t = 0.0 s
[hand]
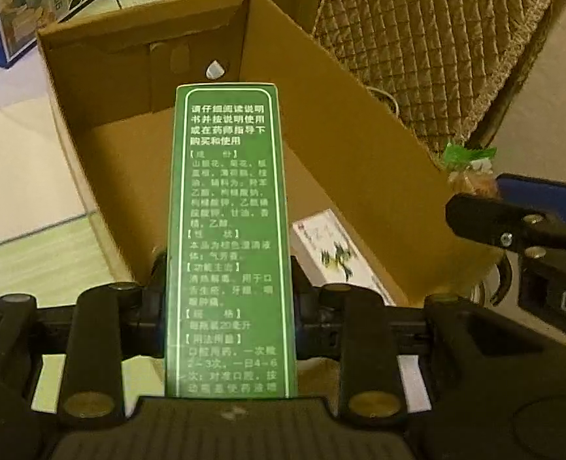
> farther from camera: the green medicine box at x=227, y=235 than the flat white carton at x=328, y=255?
no
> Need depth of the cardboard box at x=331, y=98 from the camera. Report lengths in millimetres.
394
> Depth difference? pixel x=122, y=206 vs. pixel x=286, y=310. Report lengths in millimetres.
300
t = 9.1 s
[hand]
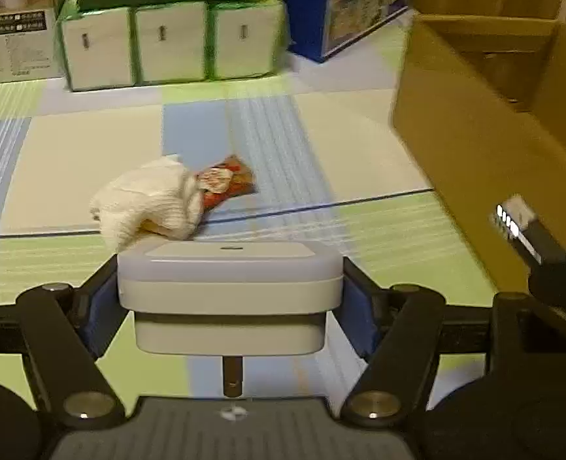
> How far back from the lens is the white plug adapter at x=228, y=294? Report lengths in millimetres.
123
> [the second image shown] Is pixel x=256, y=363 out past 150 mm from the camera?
yes
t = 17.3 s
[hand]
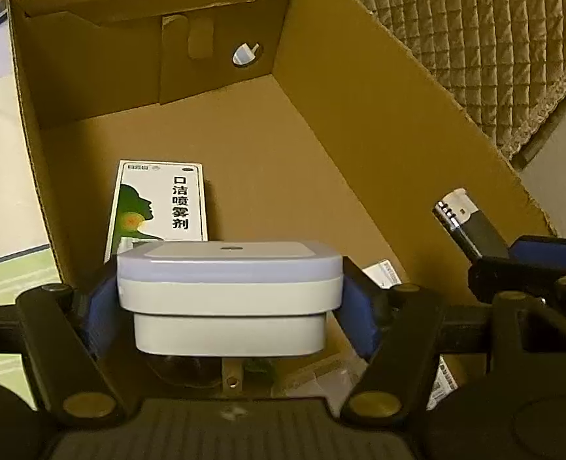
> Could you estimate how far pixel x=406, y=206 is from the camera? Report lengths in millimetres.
322
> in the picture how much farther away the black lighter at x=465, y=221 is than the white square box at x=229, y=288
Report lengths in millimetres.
76
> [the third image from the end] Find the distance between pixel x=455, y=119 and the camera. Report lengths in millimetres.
755
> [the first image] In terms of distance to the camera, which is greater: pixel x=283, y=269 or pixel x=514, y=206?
pixel x=514, y=206
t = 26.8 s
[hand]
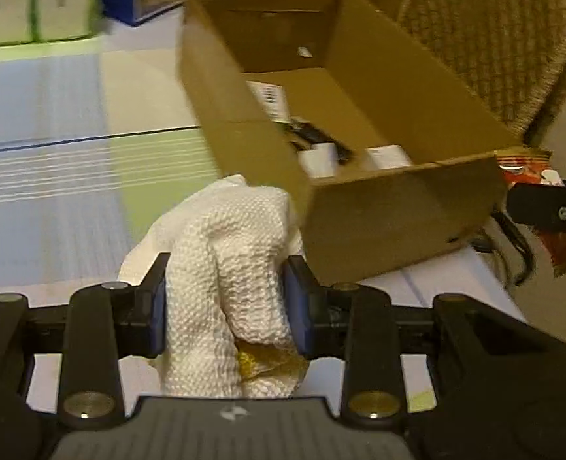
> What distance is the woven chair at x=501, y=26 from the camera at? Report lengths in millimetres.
792
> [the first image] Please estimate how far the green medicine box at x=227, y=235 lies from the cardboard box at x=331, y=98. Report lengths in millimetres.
302
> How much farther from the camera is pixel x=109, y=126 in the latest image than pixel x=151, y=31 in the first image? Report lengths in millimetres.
89
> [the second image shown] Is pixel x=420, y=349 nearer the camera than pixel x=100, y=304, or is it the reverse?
pixel x=420, y=349
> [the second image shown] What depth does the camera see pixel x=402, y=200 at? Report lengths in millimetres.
435
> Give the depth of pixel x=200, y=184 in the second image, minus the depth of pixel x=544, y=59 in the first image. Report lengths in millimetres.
-260
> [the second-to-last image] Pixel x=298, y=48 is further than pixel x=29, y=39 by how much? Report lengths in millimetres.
104
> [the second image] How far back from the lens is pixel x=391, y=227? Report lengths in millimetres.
413
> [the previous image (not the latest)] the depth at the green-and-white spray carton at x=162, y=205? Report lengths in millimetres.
279
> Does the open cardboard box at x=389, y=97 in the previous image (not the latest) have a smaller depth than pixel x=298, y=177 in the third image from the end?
yes
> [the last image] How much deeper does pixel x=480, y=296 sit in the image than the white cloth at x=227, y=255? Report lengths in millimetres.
298
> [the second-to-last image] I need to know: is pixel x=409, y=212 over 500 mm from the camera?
no
